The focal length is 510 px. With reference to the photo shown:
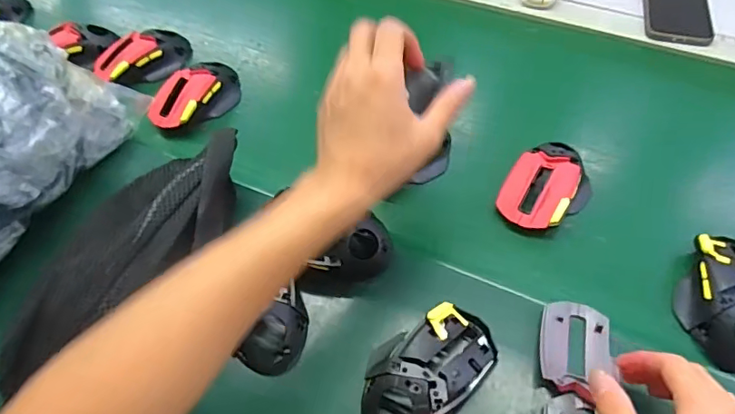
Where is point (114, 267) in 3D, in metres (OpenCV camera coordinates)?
(-0.193, 0.046, 0.392)

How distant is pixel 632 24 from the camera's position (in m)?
0.65

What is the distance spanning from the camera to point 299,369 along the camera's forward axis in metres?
0.42

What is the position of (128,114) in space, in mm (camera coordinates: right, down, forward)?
(-256, -99, 550)

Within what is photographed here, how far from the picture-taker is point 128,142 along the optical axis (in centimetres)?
56.3

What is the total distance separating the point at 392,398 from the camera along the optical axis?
14.81 inches

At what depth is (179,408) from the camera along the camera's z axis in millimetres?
297

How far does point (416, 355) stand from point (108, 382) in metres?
0.21

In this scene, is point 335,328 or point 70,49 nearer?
point 335,328

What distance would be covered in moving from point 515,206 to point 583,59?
19.74 inches

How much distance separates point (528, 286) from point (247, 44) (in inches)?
17.59

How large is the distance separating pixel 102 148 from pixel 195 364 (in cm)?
33.3

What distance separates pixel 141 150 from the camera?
572 mm

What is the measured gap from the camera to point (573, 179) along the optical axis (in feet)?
1.56

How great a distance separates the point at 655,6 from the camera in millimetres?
653

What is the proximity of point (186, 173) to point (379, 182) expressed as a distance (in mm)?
196

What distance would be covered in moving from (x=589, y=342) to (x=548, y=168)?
162mm

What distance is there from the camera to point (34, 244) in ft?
1.54

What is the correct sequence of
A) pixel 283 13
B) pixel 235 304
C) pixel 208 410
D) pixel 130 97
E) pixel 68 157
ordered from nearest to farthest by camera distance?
pixel 235 304, pixel 208 410, pixel 68 157, pixel 130 97, pixel 283 13

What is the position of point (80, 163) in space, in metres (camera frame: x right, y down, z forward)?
(-0.285, -0.043, 0.509)

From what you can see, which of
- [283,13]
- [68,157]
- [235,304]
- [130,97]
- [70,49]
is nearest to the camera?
[235,304]

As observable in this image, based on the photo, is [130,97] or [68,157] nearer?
[68,157]

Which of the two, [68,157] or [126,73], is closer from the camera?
[68,157]
